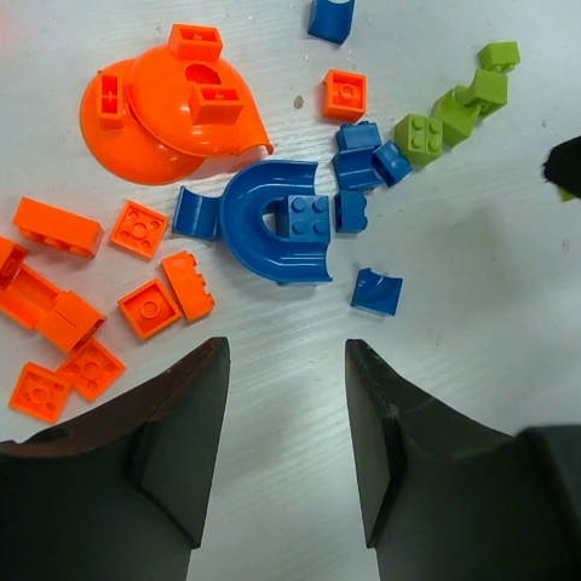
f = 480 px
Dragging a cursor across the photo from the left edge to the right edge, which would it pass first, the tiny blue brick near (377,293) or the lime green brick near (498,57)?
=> the tiny blue brick
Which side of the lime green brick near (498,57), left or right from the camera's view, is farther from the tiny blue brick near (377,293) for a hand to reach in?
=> right
